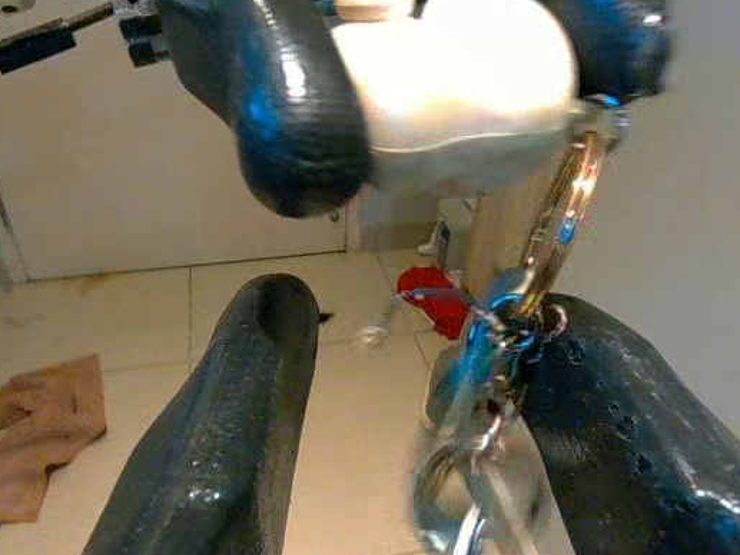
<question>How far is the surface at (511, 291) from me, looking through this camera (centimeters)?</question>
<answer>Its depth is about 8.2 cm.</answer>
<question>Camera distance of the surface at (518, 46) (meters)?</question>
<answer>About 0.064 m from the camera.</answer>
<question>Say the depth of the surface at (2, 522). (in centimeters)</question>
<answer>The depth is 96.6 cm.</answer>
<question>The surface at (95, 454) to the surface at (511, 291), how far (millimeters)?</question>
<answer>Looks like 1172 mm.</answer>
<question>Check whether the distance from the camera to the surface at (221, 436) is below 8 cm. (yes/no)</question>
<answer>Yes</answer>
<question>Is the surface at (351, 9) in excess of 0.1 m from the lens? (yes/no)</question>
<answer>No</answer>
